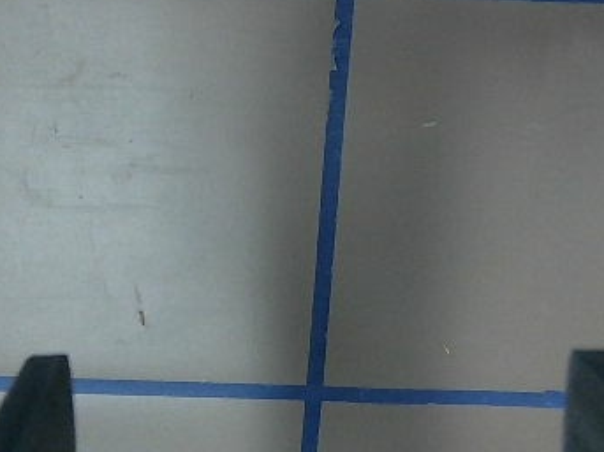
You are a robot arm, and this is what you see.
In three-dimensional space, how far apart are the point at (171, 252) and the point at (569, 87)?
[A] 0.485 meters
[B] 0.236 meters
[B]
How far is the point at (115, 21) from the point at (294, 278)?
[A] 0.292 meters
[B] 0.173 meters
[B]
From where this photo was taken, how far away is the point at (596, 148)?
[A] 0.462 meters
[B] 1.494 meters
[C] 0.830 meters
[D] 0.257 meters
[A]
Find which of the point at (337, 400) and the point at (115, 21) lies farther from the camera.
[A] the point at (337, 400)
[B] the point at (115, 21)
[A]
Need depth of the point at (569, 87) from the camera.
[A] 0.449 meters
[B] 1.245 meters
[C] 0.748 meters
[A]
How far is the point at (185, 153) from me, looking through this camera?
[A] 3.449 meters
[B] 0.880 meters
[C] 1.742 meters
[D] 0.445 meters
[D]
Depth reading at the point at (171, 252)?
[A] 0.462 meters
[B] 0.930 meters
[A]
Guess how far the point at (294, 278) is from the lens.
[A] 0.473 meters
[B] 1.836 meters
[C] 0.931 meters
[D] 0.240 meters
[A]
